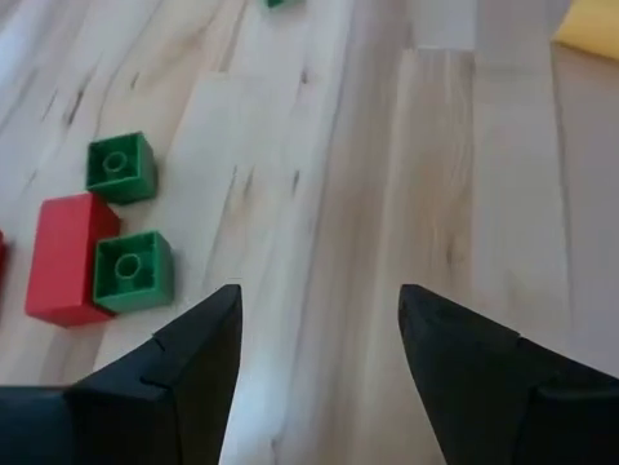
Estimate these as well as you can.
Can you see whether point (x=431, y=49) or point (x=574, y=304) is farther from the camera?
point (x=431, y=49)

Please determine whether point (x=83, y=111) is closer to the camera than point (x=14, y=227).
no

How much further from the lens than point (x=83, y=304) is point (x=610, y=225)? (Unit: cm) A rough figure will do. Digits only.
3

